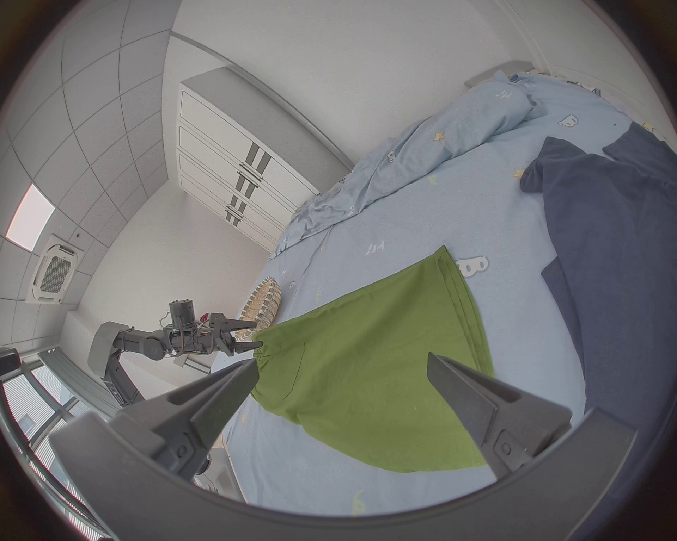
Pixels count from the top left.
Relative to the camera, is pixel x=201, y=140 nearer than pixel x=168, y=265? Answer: Yes
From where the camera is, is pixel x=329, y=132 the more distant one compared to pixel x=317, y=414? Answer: Yes
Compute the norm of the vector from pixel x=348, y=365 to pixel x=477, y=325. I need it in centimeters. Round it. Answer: 18 centimeters
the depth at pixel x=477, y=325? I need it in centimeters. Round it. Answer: 17 centimeters
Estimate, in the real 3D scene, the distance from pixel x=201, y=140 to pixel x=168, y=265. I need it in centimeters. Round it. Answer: 259 centimeters
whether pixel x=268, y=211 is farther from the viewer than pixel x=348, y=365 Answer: Yes
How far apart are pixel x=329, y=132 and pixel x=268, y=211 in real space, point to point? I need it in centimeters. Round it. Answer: 99 centimeters
